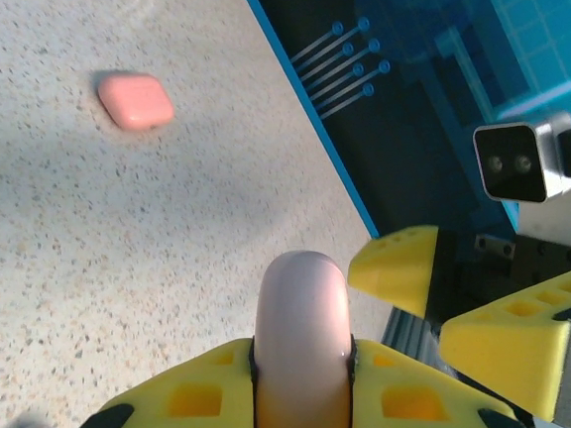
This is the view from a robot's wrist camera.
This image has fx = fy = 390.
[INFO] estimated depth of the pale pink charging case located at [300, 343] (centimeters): 7.2
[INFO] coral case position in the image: [135, 98]
